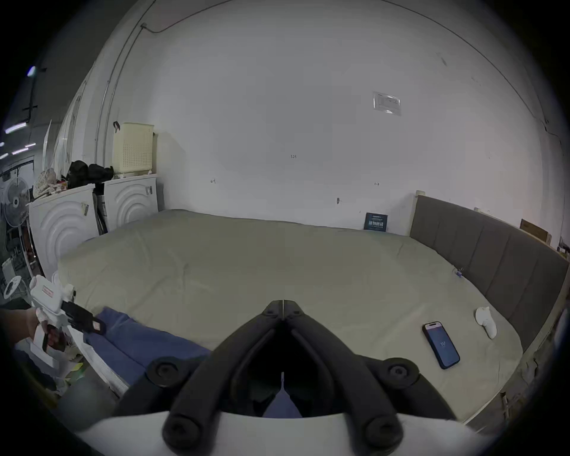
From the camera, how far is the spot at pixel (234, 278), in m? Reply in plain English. From where the picture was taken, the spot at pixel (234, 278) is about 0.509 m away.
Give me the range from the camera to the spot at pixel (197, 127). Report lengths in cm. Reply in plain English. Along the camera's viewing axis, the spot at pixel (197, 127) is 115.0 cm out.
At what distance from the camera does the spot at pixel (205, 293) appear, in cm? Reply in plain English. Looking through the camera, the spot at pixel (205, 293) is about 42.5 cm away.
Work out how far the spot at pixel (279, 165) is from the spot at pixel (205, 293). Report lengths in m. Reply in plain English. A string stretched from the spot at pixel (279, 165) to the spot at pixel (205, 293) would measure 0.983 m.
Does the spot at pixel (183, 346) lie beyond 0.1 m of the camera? Yes.
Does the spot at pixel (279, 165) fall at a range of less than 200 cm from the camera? Yes.
